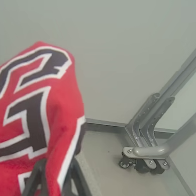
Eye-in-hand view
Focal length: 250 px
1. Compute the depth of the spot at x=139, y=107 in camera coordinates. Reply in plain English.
89.4 cm, roughly.
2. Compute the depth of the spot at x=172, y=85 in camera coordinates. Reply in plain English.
85.3 cm, roughly.
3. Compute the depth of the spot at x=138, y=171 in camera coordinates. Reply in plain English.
84.2 cm, roughly.
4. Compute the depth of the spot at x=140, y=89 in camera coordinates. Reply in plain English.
83.5 cm, roughly.
